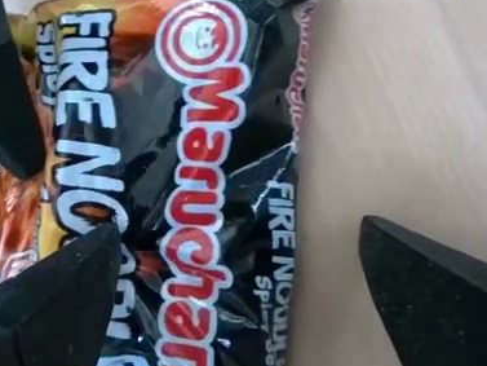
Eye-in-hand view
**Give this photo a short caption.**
Maruchan Fire Noodles between gripper fingers

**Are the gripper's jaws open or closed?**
The jaws are open, with a gap between them.

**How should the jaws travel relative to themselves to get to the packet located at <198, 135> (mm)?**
Left by 10 mm; up by 29 mm; forward by 1 mm.

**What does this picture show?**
A close-up view from a gripper shows a shiny black packet of spicy Maruchan Fire Noodles beside a plain, light beige surface, with dark gripper fingers at the edges.

